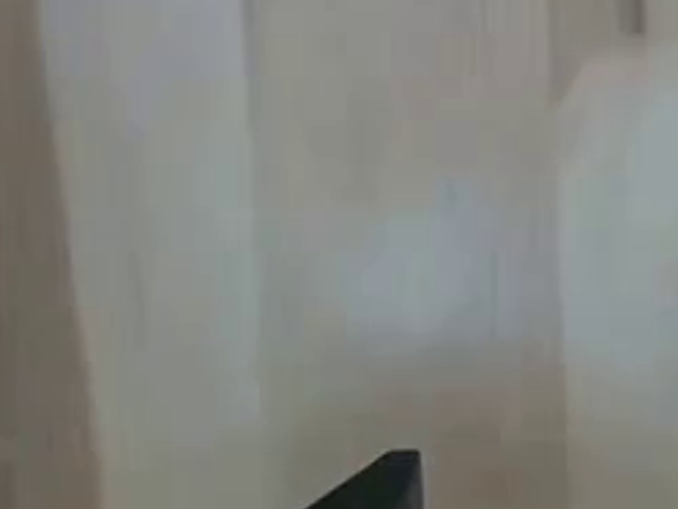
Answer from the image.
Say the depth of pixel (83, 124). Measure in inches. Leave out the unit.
5.8
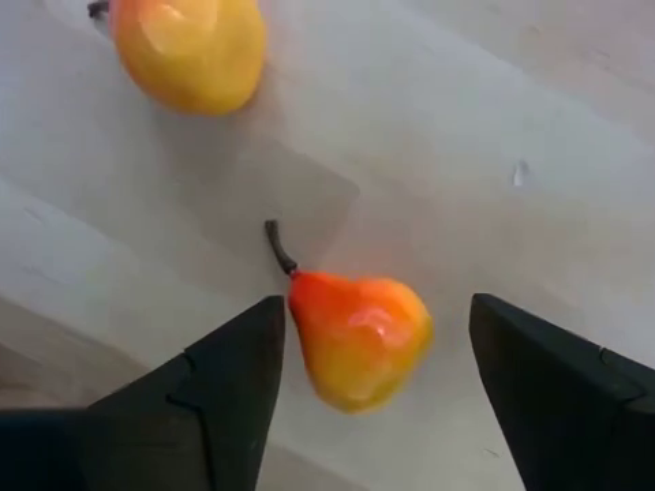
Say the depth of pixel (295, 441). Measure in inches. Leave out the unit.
5.0
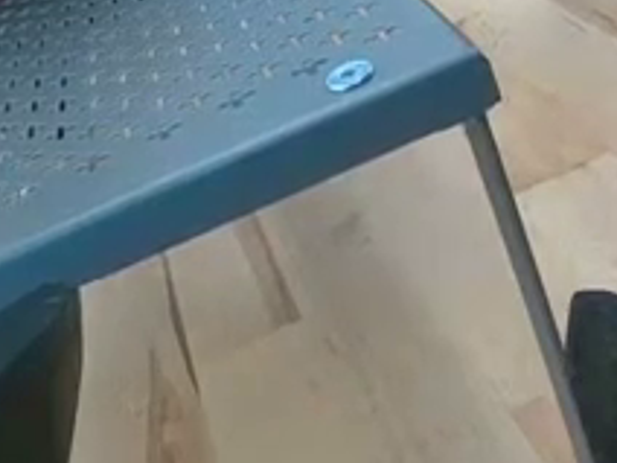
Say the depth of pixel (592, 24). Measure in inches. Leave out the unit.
17.8
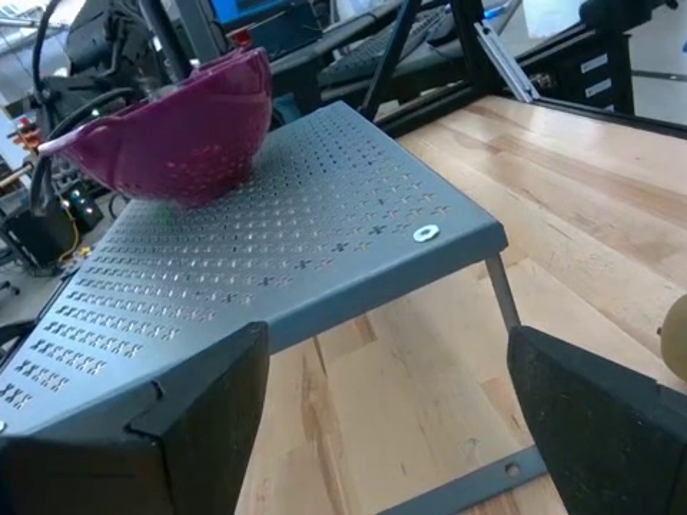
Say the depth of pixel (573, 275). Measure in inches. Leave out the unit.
13.0
